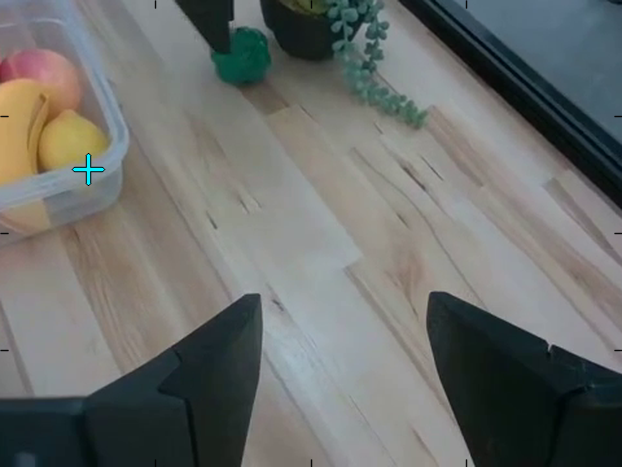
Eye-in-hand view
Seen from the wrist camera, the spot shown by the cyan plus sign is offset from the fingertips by 13.0 centimetres to the left.
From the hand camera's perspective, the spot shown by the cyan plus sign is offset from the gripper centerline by 0.9 centimetres up.
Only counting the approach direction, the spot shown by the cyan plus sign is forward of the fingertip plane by 13.2 centimetres.
